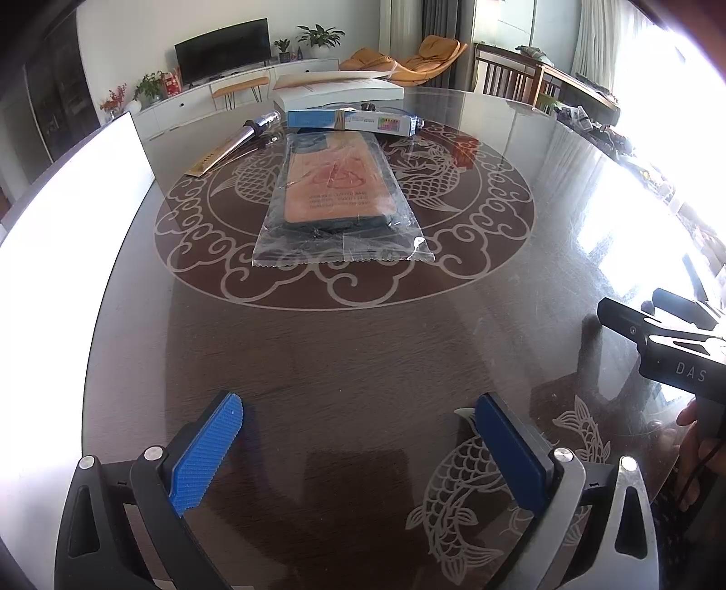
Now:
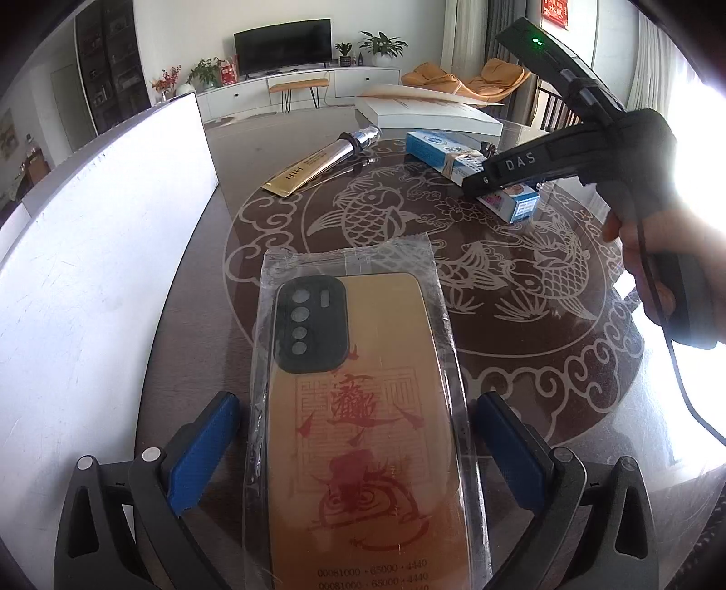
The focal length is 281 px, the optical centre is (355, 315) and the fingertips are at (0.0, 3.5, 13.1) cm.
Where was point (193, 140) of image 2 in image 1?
[130, 152]
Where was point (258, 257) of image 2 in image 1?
[176, 217]
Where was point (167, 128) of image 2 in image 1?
[107, 147]
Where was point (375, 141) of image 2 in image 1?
[276, 123]
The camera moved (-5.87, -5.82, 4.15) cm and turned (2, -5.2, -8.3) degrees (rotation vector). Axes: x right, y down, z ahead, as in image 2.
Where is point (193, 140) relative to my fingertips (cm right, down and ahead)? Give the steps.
Match in image 1: (130, 152)
Lens distortion: too large to triangulate
Depth: about 16.2 cm
Right of the camera: about -12.9 cm
Down from the camera: about -13.9 cm
From the fingertips = (right, down, depth) - fingertips = (-12.9, -13.9, 16.2) - (0.0, 3.5, 13.1) = (-12.9, -17.4, 3.1) cm
Would closing now pinch that exact spot? no
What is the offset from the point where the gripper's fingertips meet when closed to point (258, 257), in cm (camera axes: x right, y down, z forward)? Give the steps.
Match in image 1: (176, 217)
Lens distortion: too large to triangulate
Depth: about 16.2 cm
Right of the camera: about -6.0 cm
Down from the camera: about -3.6 cm
From the fingertips = (right, down, depth) - fingertips = (-6.0, -3.6, 16.2) - (0.0, 3.5, 13.1) = (-6.0, -7.1, 3.1) cm
Would closing now pinch that exact spot? no
